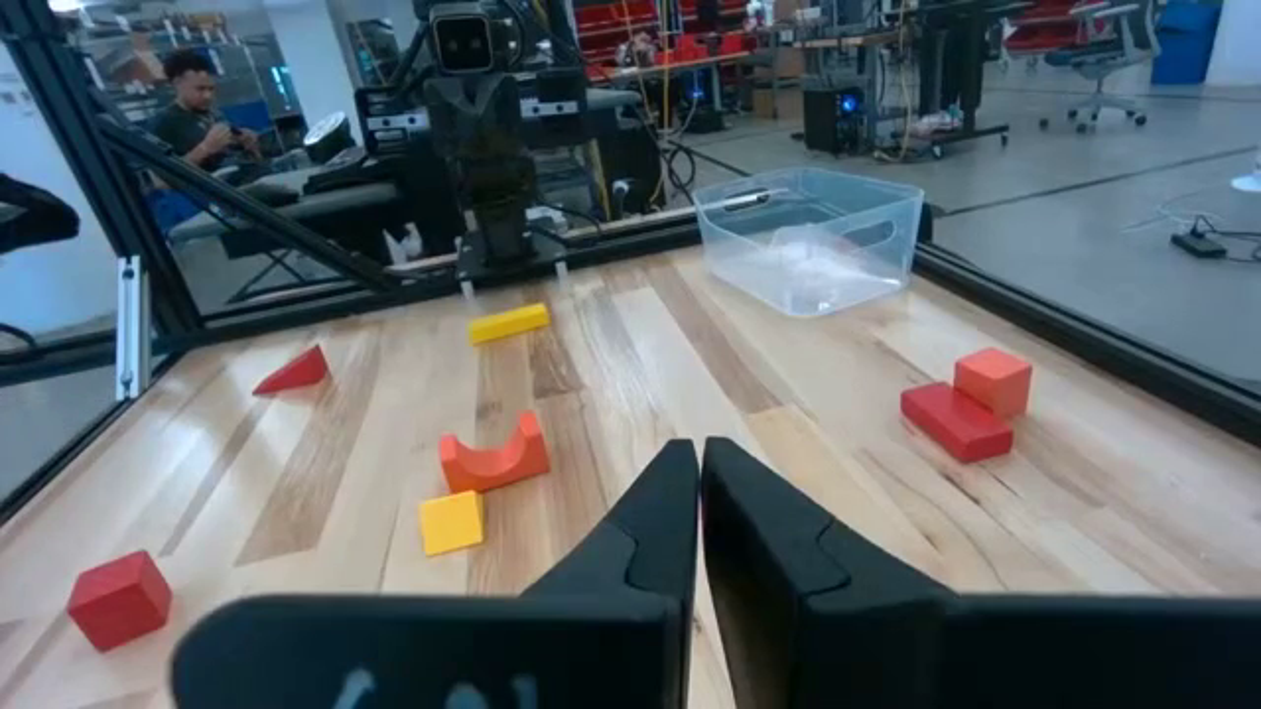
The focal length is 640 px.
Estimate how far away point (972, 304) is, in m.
0.521
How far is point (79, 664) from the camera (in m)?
0.305
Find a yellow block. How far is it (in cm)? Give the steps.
Location: (454, 518)
Edge pixels: (419, 530), (481, 516)
Span in the image = √((481 − 419)² + (530 − 516)²) = 64 px
Actual span ≈ 3.5 cm
Distance = focal length × actual span / span in the image = 640 × 3.5 / 64 = 35.0 cm
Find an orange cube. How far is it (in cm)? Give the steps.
Location: (992, 373)
Edge pixels: (958, 363), (1027, 397)
Span in the image = √((1027 − 958)² + (397 − 363)²) = 77 px
Actual span ≈ 4.3 cm
Distance = focal length × actual span / span in the image = 640 × 4.3 / 77 = 35.7 cm
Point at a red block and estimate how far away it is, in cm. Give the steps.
Location: (121, 597)
Edge pixels: (103, 565), (135, 637)
Span in the image = √((135 − 103)² + (637 − 565)²) = 79 px
Actual span ≈ 4.0 cm
Distance = focal length × actual span / span in the image = 640 × 4.0 / 79 = 32.4 cm
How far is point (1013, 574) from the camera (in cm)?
27.7
